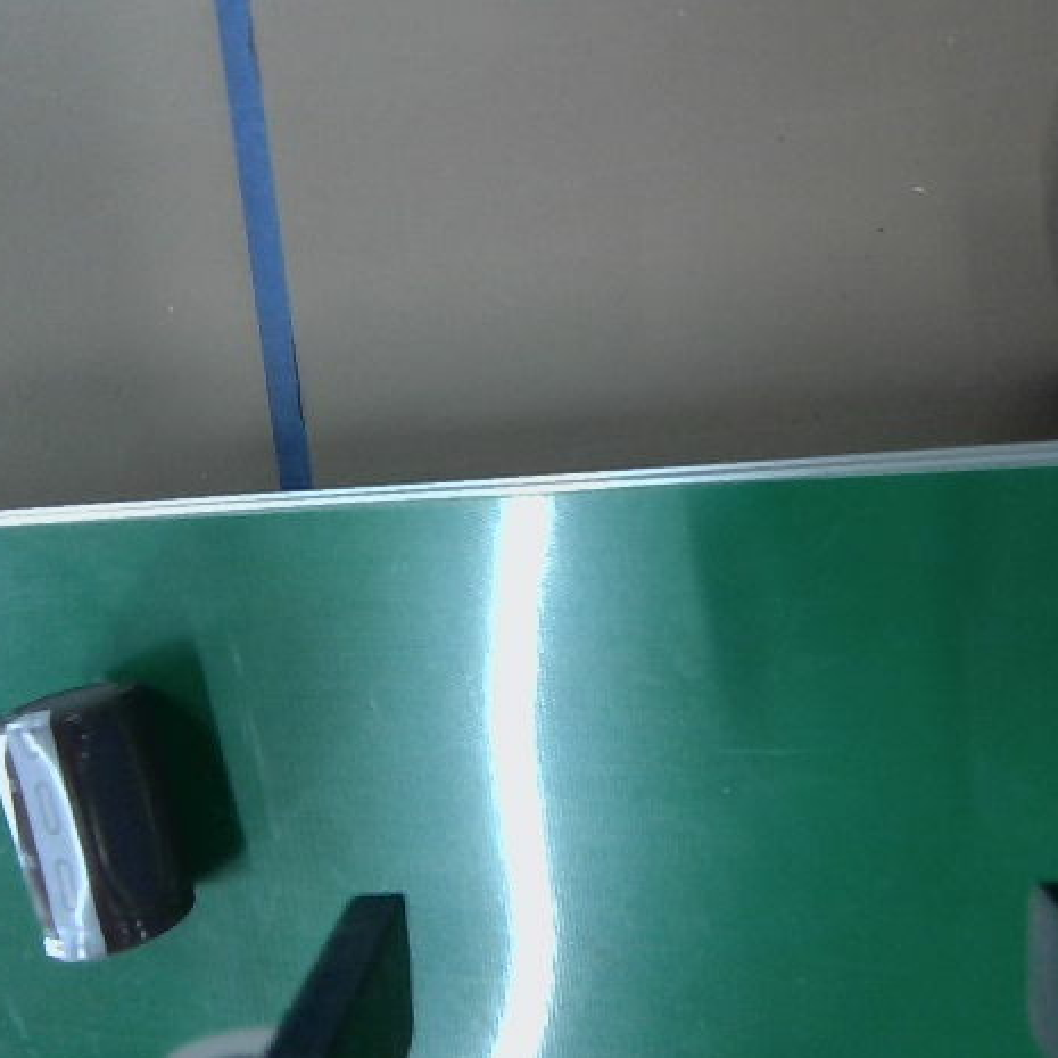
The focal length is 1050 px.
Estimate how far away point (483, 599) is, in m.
0.209
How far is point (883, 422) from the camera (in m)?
0.246
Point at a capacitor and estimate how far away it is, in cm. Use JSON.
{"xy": [73, 754], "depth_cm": 22.0}
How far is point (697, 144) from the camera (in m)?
0.248
